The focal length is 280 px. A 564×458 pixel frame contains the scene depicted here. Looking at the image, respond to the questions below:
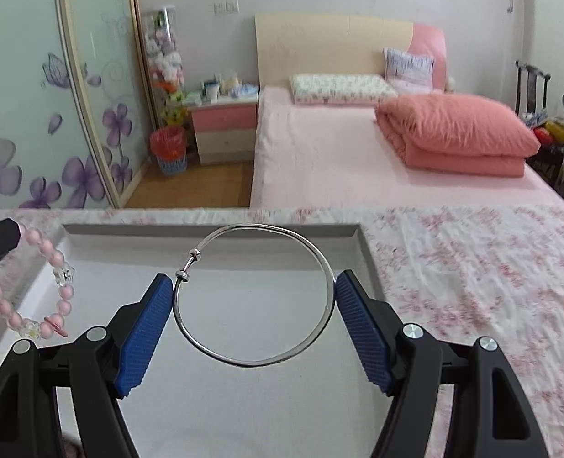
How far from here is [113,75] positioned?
132.9 centimetres

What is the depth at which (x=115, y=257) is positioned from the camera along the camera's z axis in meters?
0.257

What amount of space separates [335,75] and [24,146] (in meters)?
1.901

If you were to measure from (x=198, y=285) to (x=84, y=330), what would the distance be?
116 mm

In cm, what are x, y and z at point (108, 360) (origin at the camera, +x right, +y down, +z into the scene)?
(-4.9, 4.0, 6.4)

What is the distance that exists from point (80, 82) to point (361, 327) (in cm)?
159.5

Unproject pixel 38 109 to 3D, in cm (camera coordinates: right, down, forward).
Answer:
(-105.6, -50.0, 80.1)

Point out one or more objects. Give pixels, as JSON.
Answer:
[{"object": "bracelet", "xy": [62, 272]}, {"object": "thin silver bangle", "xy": [320, 263]}]

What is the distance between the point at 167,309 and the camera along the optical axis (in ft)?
0.333

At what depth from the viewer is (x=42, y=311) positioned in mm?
196

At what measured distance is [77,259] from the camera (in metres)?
0.253

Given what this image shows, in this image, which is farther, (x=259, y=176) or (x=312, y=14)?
(x=312, y=14)

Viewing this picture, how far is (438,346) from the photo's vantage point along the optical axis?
0.224ft

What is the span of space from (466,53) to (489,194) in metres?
1.740

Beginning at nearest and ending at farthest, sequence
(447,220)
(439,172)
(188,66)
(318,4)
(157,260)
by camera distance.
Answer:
1. (157,260)
2. (447,220)
3. (439,172)
4. (318,4)
5. (188,66)

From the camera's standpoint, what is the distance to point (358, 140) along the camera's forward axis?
1170 mm

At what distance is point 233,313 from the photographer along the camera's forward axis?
0.712 ft

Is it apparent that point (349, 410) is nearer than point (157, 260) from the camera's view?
Yes
